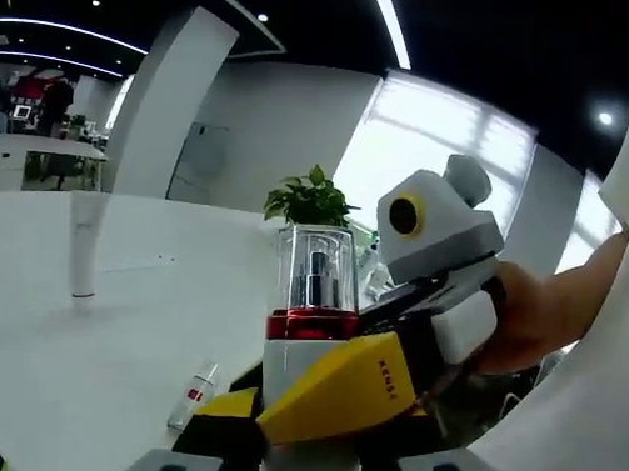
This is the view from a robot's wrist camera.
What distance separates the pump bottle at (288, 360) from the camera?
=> 0.087 meters
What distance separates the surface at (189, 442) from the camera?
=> 0.053 meters
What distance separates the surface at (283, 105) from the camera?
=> 2.810 meters
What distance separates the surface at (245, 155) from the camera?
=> 2.934 meters
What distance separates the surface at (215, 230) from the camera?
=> 0.952 meters
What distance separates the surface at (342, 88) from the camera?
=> 2.575 meters
